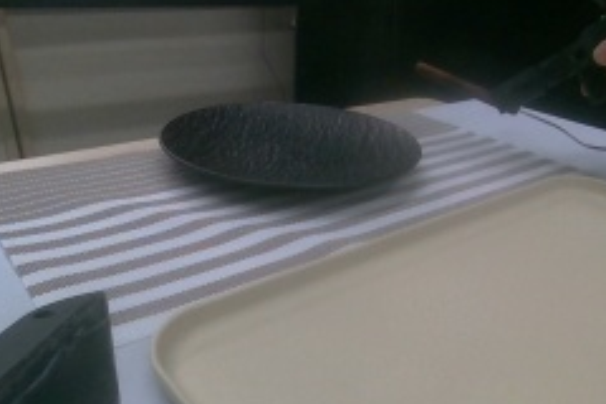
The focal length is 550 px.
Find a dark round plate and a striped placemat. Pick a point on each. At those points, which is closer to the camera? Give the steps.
Dark round plate: pixel (273, 145), depth ≈ 47.2 cm
Striped placemat: pixel (124, 228), depth ≈ 34.3 cm
Depths: 34.3 < 47.2
Answer: striped placemat
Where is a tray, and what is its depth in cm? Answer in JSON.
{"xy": [395, 385], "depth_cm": 23.2}
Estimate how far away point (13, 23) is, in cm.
128.6
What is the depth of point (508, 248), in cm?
34.3
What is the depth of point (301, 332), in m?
0.259
